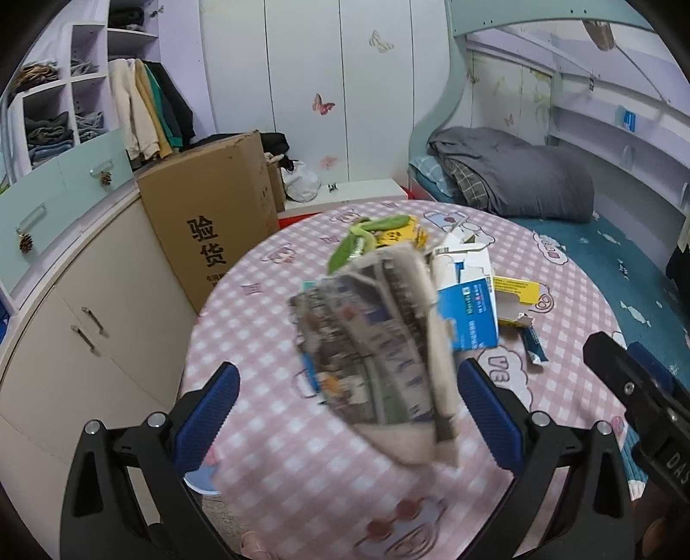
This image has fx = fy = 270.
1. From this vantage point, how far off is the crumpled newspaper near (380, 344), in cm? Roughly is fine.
16
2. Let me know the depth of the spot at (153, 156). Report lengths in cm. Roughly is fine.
81
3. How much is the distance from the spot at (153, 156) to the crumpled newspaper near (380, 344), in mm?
1227
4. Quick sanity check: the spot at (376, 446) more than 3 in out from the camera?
Yes
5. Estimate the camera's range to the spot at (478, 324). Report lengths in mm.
178
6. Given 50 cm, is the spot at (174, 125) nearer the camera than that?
No
